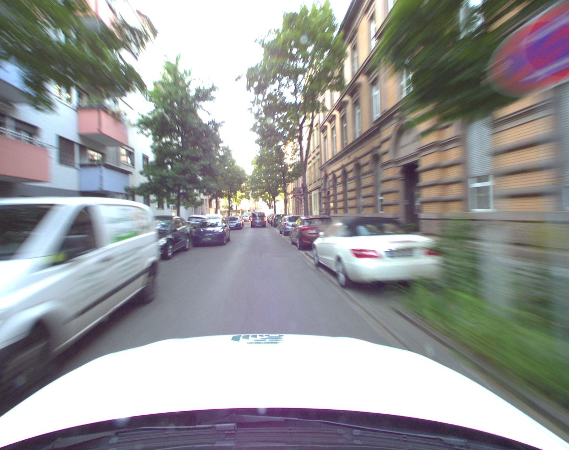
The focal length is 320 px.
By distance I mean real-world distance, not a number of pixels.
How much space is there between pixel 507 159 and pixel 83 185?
52.7ft

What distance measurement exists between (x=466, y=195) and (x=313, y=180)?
27.7 meters

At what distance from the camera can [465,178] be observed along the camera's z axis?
35.7 ft

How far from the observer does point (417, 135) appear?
4.31m

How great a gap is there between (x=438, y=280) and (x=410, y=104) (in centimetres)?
244

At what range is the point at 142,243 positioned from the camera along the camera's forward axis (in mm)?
5321

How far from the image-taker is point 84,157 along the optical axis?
1467cm

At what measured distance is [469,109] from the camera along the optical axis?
339 centimetres

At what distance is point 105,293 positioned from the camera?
3.92 metres

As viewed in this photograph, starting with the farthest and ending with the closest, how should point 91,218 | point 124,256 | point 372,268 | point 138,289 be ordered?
point 372,268 > point 138,289 > point 124,256 > point 91,218

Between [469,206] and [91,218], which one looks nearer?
[91,218]

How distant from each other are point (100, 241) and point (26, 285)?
1.46 metres

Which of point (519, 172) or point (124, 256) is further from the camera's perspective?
point (519, 172)

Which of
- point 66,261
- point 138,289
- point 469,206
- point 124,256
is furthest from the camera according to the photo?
point 469,206

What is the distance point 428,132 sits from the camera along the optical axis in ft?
14.3

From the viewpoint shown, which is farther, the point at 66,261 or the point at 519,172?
the point at 519,172

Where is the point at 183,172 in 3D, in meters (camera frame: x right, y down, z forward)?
(-5.51, -2.77, 16.72)

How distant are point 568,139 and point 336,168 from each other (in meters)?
19.1

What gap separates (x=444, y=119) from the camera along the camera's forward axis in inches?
161

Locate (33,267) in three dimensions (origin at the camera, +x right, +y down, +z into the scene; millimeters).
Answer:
(-2277, 378, 2709)

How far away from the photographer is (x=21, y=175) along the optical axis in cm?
902

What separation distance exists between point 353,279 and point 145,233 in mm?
4166

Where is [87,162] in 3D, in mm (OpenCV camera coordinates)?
(-9959, -3109, 15099)
